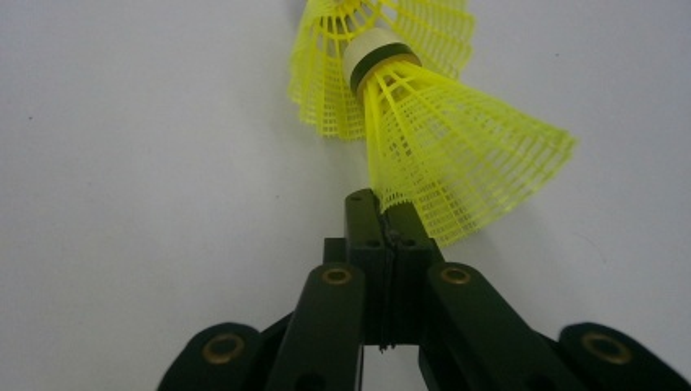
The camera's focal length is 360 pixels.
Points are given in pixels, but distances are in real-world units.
Query: Point x=572, y=18 to point x=212, y=251, how far? Roughly is fine.
Result: 21 centimeters.
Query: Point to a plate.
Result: No plate in this image.
Query: dist point x=636, y=118 to point x=665, y=207? Roughly is fine.
Result: 4 centimeters.
Query: How far back from the lens is the yellow shuttlecock at x=457, y=155? Roughly is fine.
Result: 10 centimeters.
